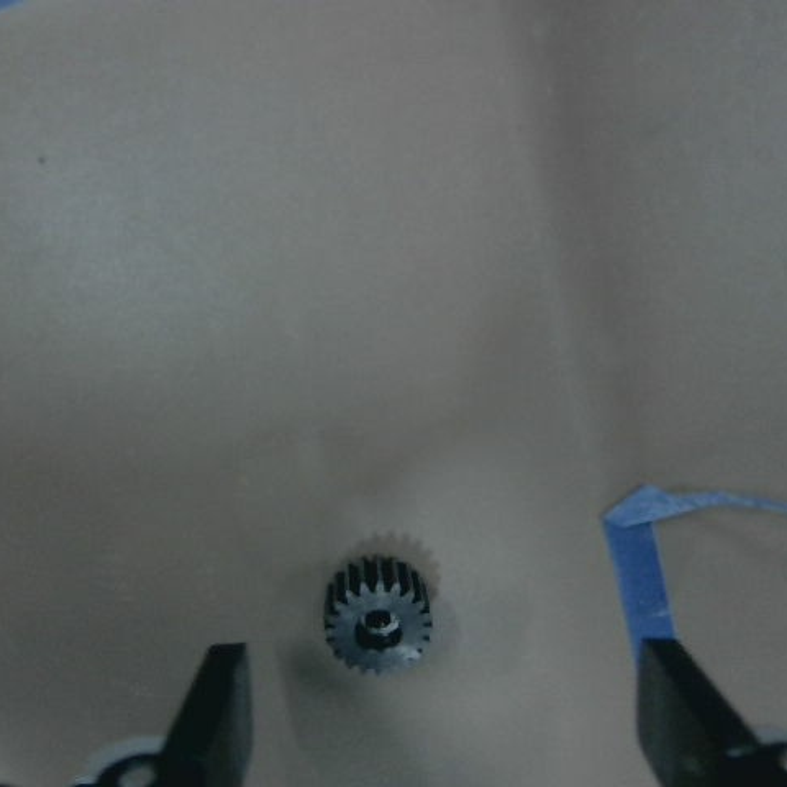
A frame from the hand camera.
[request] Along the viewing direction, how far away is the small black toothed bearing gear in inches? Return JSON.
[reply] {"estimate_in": 6.2}
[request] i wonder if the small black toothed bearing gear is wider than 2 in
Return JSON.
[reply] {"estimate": false}
